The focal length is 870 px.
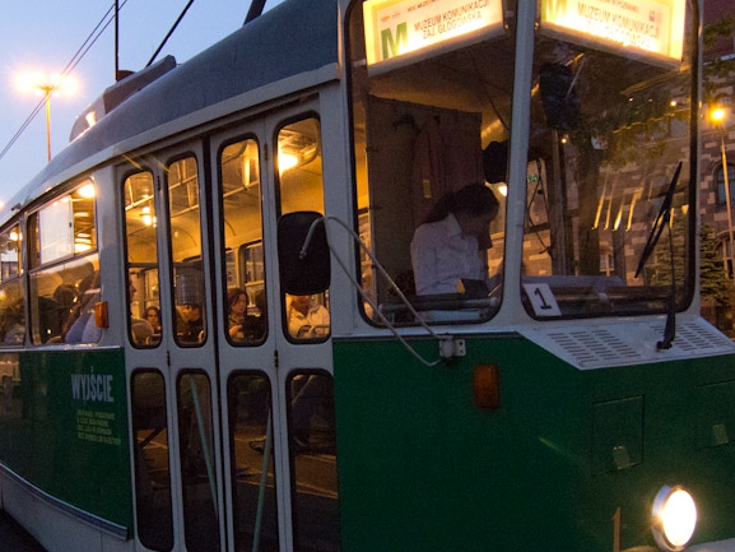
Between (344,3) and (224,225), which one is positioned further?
(224,225)

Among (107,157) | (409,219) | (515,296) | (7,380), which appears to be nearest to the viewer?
(515,296)

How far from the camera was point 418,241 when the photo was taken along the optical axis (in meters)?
3.53

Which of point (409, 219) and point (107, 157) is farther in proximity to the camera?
point (107, 157)

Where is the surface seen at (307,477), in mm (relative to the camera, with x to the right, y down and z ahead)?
(-261, 873, 3727)

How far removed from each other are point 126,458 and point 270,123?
2.09 m

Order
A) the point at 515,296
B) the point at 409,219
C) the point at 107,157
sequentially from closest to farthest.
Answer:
the point at 515,296
the point at 409,219
the point at 107,157

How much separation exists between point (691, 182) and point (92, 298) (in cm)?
341

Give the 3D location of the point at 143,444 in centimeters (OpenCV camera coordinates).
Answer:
(-123, 92, 468)

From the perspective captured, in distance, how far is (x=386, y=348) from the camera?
332 centimetres

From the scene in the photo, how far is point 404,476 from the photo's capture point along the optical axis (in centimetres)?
323

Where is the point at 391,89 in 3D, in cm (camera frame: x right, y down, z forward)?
(10, -75, 355)

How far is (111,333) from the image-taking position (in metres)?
4.92

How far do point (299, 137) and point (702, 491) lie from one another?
2211 millimetres

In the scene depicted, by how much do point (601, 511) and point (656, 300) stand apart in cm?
112

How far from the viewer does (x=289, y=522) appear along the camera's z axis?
3.76 meters

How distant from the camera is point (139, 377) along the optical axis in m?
4.71

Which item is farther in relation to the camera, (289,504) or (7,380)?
(7,380)

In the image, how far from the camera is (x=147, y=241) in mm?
4730

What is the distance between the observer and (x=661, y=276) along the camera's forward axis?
3.72 metres

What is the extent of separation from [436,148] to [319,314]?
0.88 meters

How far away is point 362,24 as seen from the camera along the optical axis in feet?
11.4

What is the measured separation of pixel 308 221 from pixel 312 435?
98 cm
